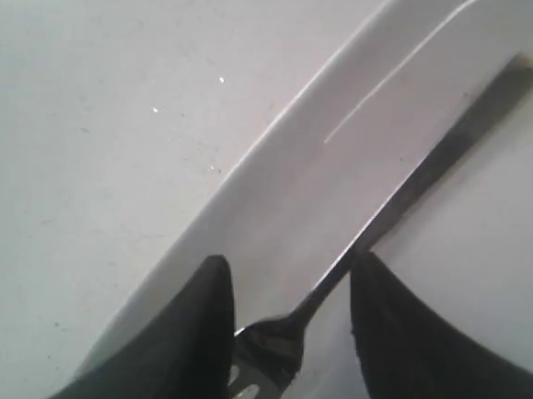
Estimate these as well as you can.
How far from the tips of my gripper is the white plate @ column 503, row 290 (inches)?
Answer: 2.9
